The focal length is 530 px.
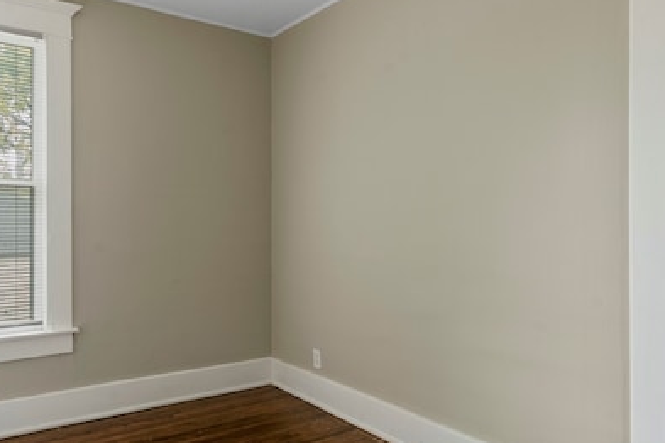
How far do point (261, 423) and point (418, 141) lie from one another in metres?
1.95

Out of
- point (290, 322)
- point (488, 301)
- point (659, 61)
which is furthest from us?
point (290, 322)

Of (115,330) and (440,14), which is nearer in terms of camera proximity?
(440,14)

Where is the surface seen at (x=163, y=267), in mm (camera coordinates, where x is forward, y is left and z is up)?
(3561, 1173, -323)

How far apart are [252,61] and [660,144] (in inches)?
114

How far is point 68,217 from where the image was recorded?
317cm

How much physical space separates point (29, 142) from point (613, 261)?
10.4ft

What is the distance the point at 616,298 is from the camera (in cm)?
208

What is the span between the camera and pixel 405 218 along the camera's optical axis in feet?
9.80

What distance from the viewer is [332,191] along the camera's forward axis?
353 cm

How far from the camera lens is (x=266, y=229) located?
409 cm

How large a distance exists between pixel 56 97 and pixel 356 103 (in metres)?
1.84

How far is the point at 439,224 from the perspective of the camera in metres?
2.79

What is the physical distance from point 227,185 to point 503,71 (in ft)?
6.98

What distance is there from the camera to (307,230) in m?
3.76

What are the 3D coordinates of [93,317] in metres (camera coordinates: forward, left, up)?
(3.27, 1.53, -0.61)

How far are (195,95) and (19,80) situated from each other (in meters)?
1.10

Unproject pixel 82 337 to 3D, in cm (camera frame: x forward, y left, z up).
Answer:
(322, 159, -73)

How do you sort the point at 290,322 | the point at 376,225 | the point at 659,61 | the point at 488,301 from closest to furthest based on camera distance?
the point at 659,61 → the point at 488,301 → the point at 376,225 → the point at 290,322

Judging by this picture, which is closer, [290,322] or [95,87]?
[95,87]

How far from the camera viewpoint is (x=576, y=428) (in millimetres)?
2201

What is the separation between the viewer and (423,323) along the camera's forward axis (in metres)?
2.87

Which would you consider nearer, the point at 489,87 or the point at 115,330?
the point at 489,87
